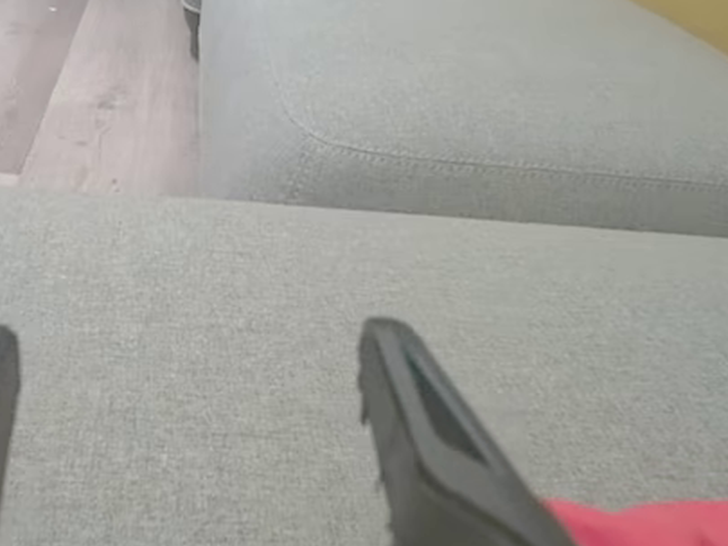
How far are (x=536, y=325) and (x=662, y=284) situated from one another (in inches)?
3.73

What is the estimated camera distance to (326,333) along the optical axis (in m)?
0.351

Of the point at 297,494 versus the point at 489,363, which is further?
the point at 489,363

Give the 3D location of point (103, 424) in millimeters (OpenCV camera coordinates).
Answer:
(-86, 51, 281)

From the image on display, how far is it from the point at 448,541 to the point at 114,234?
1.154 ft

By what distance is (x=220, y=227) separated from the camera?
0.437 metres

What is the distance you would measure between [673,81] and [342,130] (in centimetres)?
34.1

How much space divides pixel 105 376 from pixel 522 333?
0.565 ft

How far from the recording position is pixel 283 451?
0.287 metres

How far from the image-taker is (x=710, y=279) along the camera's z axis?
470 mm

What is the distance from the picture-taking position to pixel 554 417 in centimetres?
33.1

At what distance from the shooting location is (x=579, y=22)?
101.3 cm

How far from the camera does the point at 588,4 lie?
112.6 cm

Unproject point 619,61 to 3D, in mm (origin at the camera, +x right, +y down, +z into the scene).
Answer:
(236, -200, 891)

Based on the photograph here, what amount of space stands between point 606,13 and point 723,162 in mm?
414

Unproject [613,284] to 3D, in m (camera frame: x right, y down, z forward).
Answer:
(0.114, 0.005, 0.440)

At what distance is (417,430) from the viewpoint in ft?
0.289

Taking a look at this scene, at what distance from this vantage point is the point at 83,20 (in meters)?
1.990

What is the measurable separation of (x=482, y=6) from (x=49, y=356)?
2.640ft
